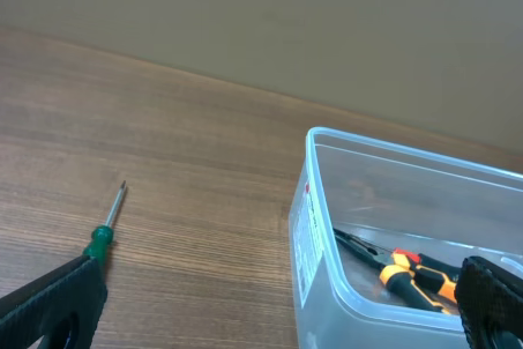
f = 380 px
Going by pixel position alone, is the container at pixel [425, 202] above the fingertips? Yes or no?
Yes.

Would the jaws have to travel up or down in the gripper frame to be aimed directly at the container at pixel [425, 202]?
Down.

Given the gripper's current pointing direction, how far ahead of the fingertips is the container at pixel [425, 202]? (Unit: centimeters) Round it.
25 centimeters.

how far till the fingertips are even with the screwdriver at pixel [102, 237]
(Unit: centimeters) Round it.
15 centimeters.

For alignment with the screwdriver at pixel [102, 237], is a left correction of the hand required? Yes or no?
Yes.

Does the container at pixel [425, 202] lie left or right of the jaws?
Right.

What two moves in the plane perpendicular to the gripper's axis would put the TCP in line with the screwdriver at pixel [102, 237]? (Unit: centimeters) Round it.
Left 13 centimeters; down 11 centimeters.

